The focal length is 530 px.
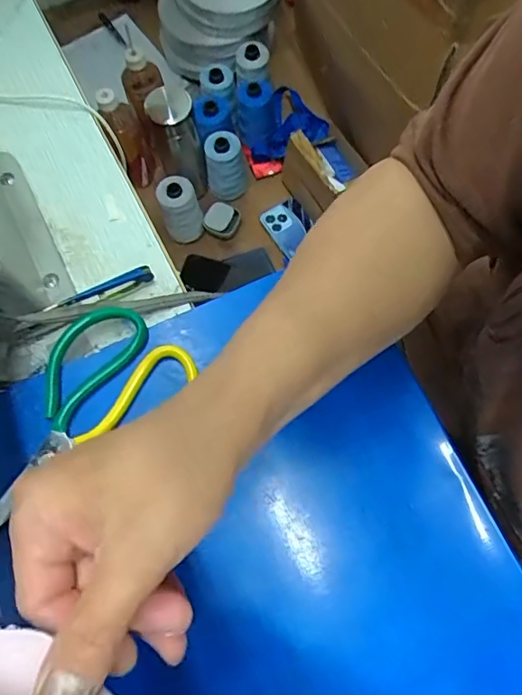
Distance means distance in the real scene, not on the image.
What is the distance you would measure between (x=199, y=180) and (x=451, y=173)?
0.663 metres

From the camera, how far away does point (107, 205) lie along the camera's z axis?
476 millimetres

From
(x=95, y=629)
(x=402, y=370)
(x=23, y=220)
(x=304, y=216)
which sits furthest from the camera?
(x=304, y=216)

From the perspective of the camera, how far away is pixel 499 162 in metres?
0.268

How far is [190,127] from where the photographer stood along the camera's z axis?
0.780 metres

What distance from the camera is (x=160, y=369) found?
0.406m

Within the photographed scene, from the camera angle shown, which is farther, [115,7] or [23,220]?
[115,7]

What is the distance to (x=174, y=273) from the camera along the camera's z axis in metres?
0.458

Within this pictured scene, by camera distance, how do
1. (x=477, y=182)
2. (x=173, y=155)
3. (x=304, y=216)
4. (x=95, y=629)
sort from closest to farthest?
(x=95, y=629) → (x=477, y=182) → (x=173, y=155) → (x=304, y=216)

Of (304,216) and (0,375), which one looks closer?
(0,375)

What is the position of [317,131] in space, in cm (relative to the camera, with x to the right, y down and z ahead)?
(9.4, -36.0, 88.0)

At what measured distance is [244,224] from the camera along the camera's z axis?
0.903 metres

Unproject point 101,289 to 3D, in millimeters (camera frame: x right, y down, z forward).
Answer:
(-130, -47, 430)

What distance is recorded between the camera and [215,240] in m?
0.904

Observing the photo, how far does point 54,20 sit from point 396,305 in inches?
36.22

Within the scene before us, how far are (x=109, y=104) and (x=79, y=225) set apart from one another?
0.415 m

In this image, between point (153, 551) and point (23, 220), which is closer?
point (153, 551)

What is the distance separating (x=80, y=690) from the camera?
7.22 inches

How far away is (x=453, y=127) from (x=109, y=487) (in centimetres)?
25.2

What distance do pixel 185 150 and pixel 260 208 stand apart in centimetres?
16.3

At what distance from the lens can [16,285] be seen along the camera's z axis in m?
0.377

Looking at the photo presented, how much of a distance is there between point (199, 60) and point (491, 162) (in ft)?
2.541

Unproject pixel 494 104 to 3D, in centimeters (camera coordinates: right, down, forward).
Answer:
(11.5, -12.0, 26.1)
